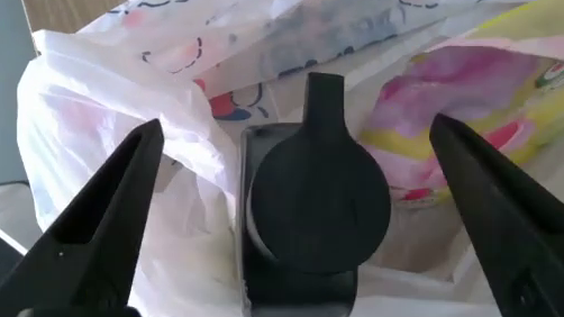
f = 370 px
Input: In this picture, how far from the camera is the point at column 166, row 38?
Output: About 179 millimeters from the camera.
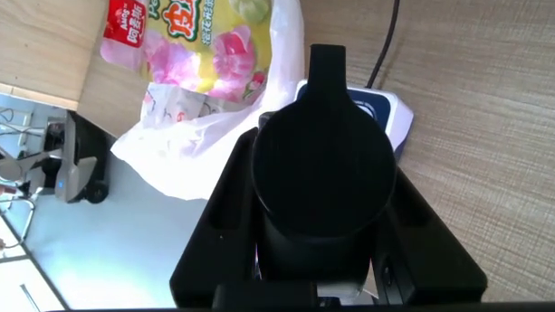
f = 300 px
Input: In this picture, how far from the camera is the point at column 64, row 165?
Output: About 1580 millimeters from the camera.
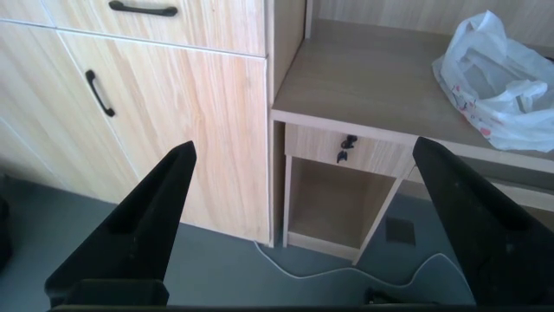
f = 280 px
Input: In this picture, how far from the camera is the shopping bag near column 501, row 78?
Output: About 609 millimeters from the camera.
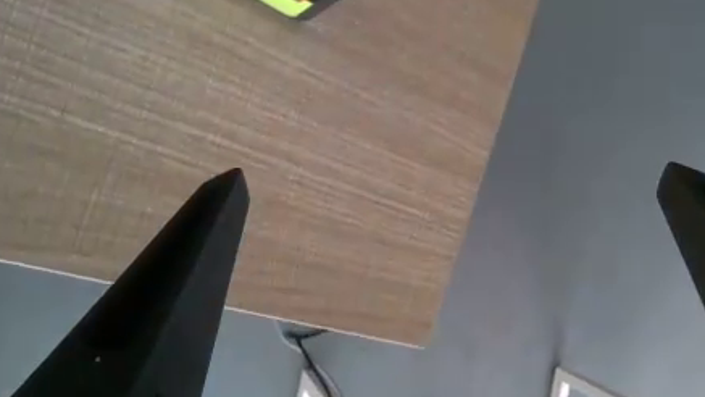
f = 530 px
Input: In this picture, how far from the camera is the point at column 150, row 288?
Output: About 91 millimeters from the camera.
